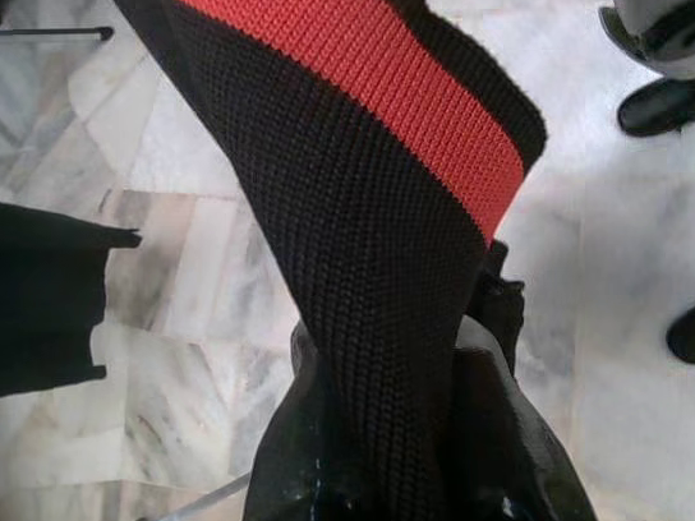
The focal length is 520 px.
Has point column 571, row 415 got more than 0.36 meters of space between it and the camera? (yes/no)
Yes
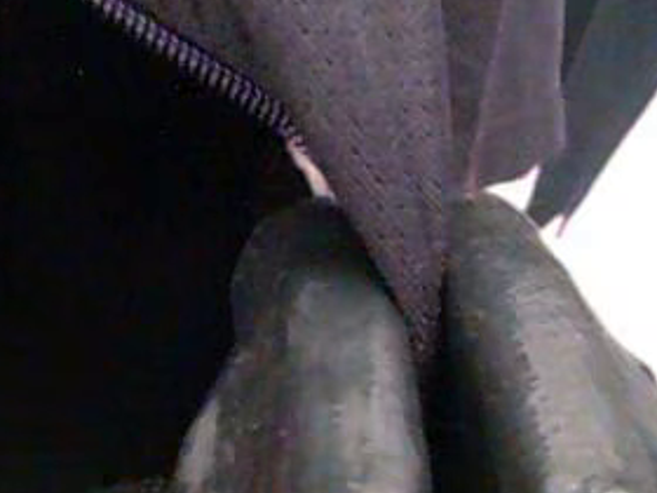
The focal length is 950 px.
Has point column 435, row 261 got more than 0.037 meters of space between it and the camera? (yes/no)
Yes
